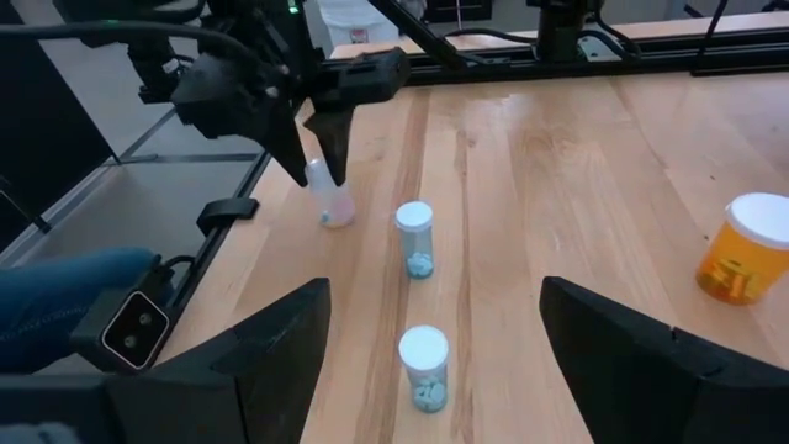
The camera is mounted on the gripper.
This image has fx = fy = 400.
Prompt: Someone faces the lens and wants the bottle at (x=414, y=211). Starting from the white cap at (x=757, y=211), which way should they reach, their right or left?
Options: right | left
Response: right

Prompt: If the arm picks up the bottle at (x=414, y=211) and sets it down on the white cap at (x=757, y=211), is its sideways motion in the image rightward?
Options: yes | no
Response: yes

